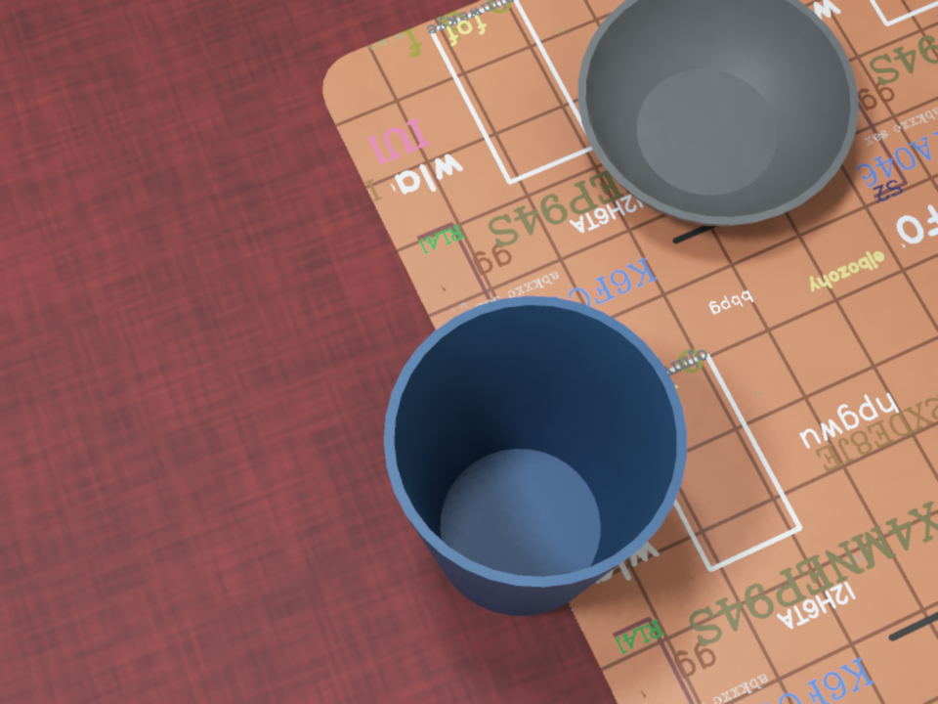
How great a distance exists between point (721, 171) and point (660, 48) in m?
0.054

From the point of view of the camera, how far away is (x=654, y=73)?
67.3cm

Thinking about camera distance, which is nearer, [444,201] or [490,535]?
[490,535]

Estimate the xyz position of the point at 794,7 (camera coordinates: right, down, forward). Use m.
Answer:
(0.122, -0.129, 0.654)

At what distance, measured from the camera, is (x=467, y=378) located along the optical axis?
0.561 m

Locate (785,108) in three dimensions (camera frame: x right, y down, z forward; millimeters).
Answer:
(121, -93, 669)

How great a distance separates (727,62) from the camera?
2.218ft

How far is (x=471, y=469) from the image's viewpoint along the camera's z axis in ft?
2.040

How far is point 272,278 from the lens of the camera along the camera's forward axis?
651 millimetres

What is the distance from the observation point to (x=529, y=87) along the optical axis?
2.224 feet

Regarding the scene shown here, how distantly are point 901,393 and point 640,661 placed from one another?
0.456 feet

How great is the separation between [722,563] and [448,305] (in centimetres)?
13.7

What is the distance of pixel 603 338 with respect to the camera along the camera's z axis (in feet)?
1.752

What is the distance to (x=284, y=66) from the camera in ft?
2.233

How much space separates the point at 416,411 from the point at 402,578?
96mm

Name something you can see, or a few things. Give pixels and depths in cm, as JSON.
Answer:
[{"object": "cup", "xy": [533, 449], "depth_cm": 62.4}]

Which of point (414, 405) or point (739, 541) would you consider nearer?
point (414, 405)

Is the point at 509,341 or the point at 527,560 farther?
the point at 527,560
